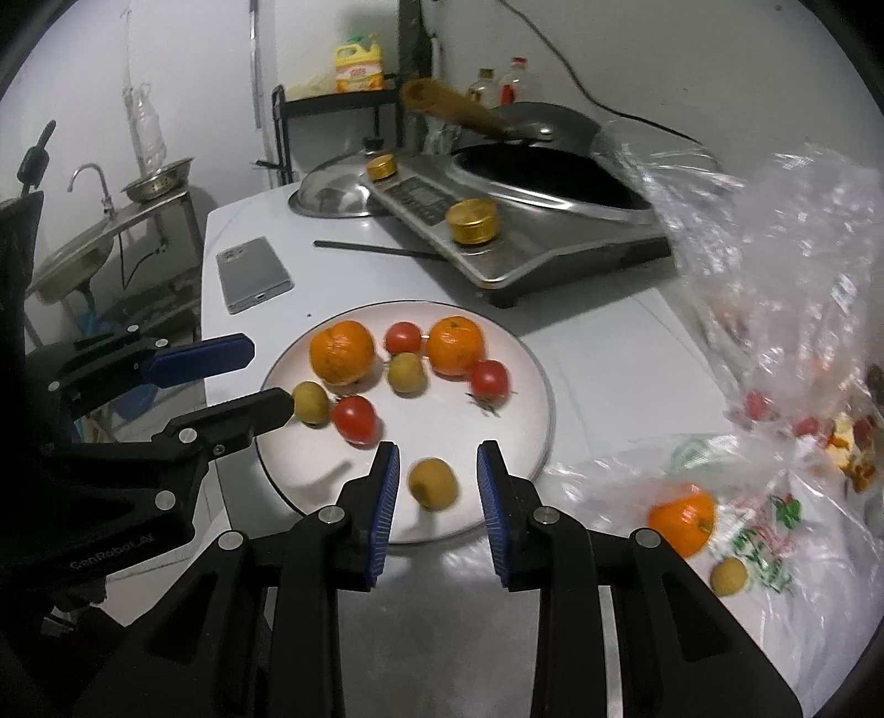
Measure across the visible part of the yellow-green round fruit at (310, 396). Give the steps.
Physical span ≈ 2.7 cm
Edge pixels: (308, 381), (314, 425)
Apparent span = √((314 − 308)² + (425 − 381)²) = 44 px
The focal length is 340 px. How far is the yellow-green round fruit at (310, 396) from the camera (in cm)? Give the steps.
Depth = focal length × physical span ÷ apparent span = 340 × 2.7 ÷ 44 = 20.9 cm
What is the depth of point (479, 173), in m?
0.329
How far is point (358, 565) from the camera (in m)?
0.066
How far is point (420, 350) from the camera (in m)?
0.239
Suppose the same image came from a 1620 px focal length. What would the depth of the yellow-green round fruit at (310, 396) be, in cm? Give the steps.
Depth = focal length × physical span ÷ apparent span = 1620 × 2.7 ÷ 44 = 99.4 cm
